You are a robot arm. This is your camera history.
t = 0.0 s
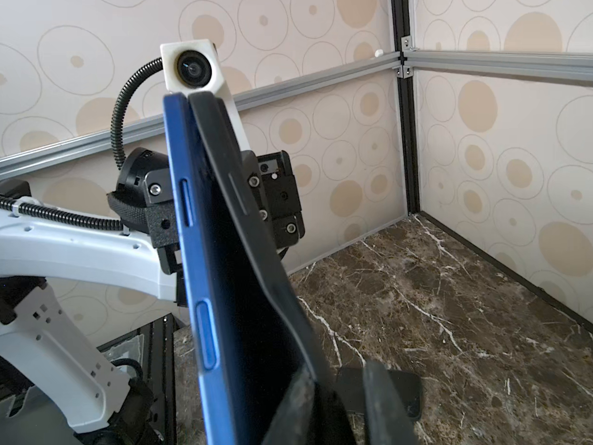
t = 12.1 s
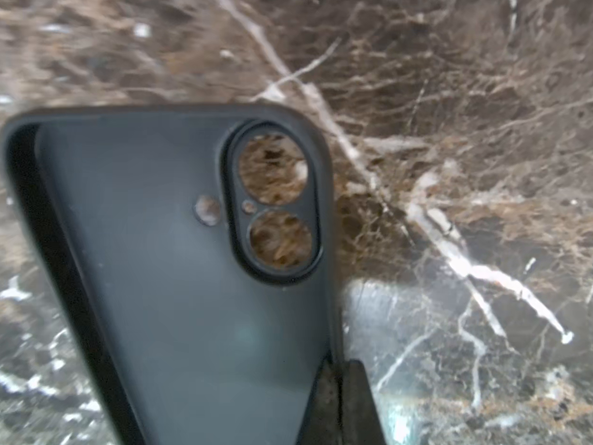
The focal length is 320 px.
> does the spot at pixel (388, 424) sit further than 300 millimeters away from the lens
no
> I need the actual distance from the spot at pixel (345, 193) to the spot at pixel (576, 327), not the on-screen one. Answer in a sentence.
The distance of the spot at pixel (345, 193) from the spot at pixel (576, 327) is about 100 millimeters.
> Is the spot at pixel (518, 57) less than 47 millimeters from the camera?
no
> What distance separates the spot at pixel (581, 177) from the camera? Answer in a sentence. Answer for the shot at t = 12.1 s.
The image puts the spot at pixel (581, 177) at a depth of 93 millimeters.
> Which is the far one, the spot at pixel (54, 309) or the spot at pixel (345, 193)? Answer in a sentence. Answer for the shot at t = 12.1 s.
Of the spot at pixel (54, 309) and the spot at pixel (345, 193), the one with the larger depth is the spot at pixel (54, 309).
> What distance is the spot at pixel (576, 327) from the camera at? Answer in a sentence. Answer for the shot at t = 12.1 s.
The z-distance from the camera to the spot at pixel (576, 327) is 110 millimeters.
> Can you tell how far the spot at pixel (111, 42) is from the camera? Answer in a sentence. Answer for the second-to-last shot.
In camera coordinates, the spot at pixel (111, 42) has a depth of 595 millimeters.
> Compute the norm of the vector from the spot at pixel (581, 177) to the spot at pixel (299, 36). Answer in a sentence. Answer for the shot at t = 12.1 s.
The actual distance between the spot at pixel (581, 177) and the spot at pixel (299, 36) is close to 102 millimeters.
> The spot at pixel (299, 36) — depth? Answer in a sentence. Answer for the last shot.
Looking through the camera, the spot at pixel (299, 36) is about 98 millimeters away.
